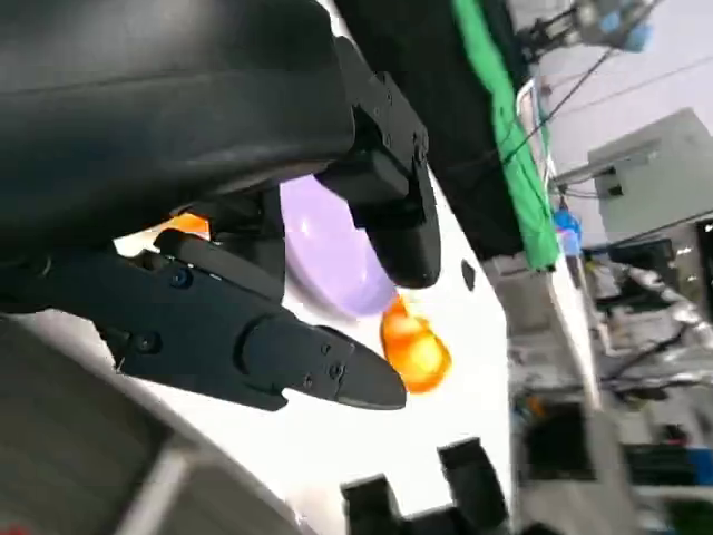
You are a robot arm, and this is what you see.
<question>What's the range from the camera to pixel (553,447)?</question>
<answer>Around 2.41 m.</answer>
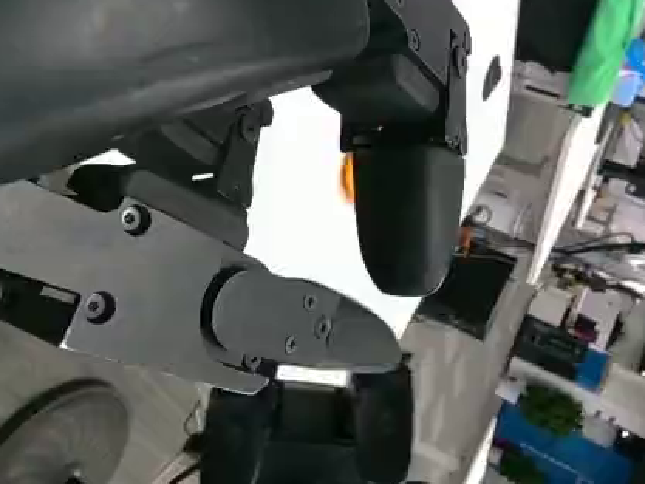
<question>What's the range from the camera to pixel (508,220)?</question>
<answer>Around 2.52 m.</answer>
